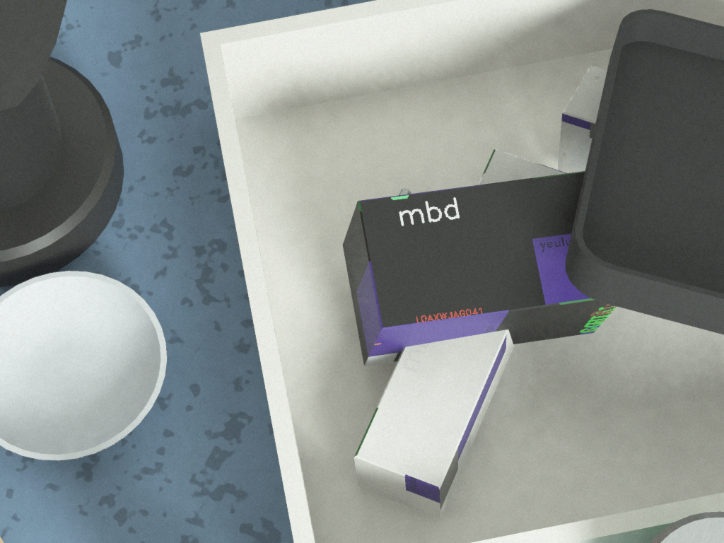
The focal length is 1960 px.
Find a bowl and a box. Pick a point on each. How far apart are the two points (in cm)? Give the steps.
Bowl: at (76, 364), depth ≈ 98.5 cm
Box: at (466, 266), depth ≈ 90.8 cm
Gap in the image plane ≈ 19.9 cm
Depth gap = 98.5 - 90.8 = 7.7 cm
Straight-line distance = √(gap in the image plane² + depth gap²) = √(19.9² + 7.7²) = 21.3 cm
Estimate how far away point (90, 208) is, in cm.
99.4
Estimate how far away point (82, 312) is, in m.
0.99
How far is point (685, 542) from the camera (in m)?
0.82
